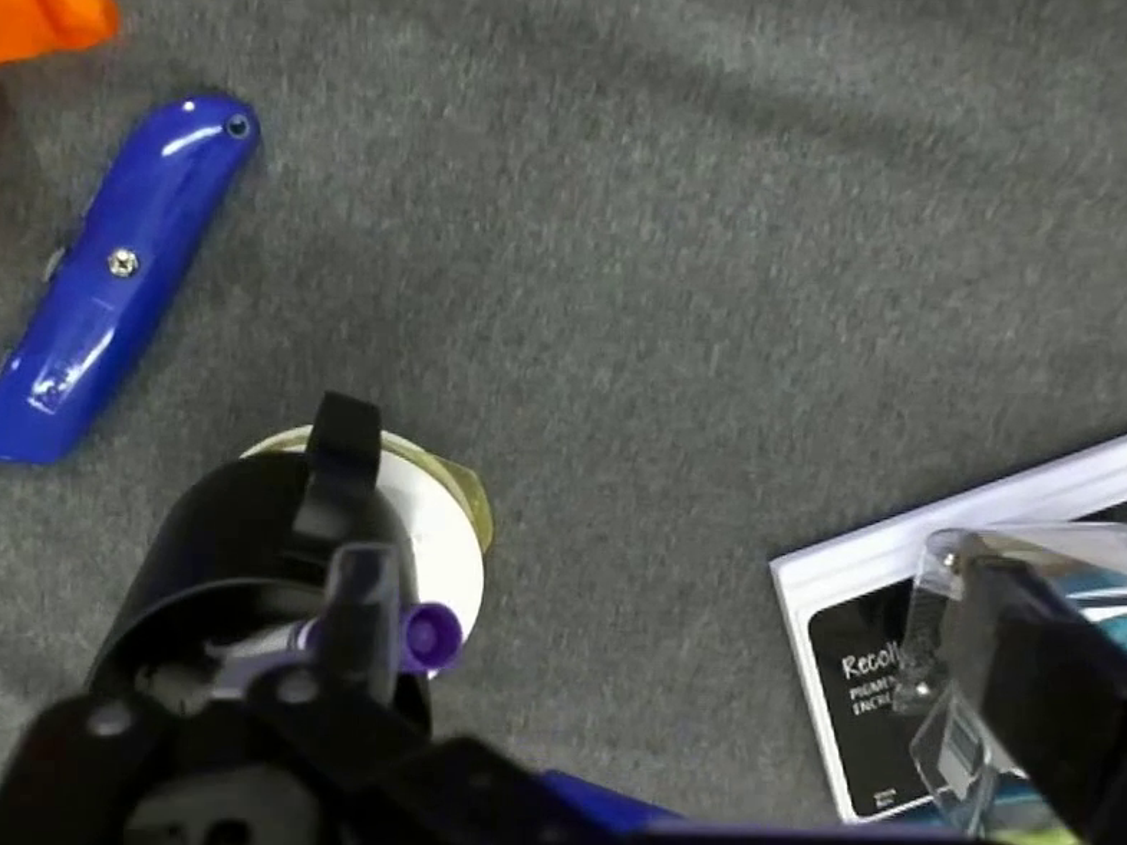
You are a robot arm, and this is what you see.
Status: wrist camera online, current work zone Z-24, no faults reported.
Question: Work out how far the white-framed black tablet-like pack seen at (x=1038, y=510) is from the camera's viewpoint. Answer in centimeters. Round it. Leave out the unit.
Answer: 40

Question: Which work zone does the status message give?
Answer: Zone Z-24

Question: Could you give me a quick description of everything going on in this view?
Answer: A gripper's dark fingers reach in from the bottom and right edges over a grey fabric surface. A black mug-like container with a purple-ended item at its mouth sits at the lower left, in front of something round and white, and a blue utility knife lies above it. At the lower right is a white-bordered black package with white lettering, and a bit of something bright orange shows in the top left corner.

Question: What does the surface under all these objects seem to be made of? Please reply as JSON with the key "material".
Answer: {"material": "fabric"}

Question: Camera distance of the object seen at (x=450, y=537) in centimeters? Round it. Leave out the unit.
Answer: 35

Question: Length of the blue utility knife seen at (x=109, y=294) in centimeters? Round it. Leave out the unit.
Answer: 13

